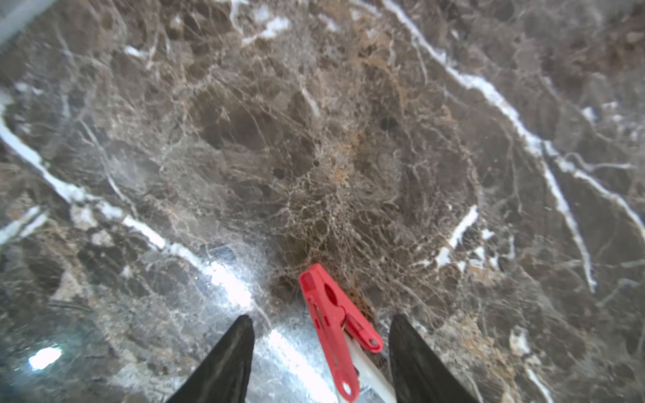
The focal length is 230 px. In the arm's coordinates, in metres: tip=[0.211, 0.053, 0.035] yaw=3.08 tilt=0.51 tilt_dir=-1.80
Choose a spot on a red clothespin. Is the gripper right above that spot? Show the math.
Red clothespin: at (336, 324)
Where the gripper would land: (317, 314)
Gap right in the picture: about 0.009 m
Gap up in the picture: about -0.004 m
Picture right, in the arm's axes = (cos(yaw), sin(yaw)) = (cos(3.08), sin(3.08)) = (-0.998, 0.062)
Picture up, in the arm's axes = (-sin(yaw), cos(yaw)) = (-0.062, -0.998)
Move = gap right * picture right + gap up * picture up = 0.009 * (-0.998, 0.062) + (-0.004) * (-0.062, -0.998) = (-0.009, 0.005) m
Goal = tip + move = (0.211, 0.053) + (-0.009, 0.005) = (0.202, 0.058) m
Length of the move = sqrt((-0.009)^2 + 0.005^2) = 0.010 m
Lined up (within 0.02 m)? 0.010 < 0.02, so yes
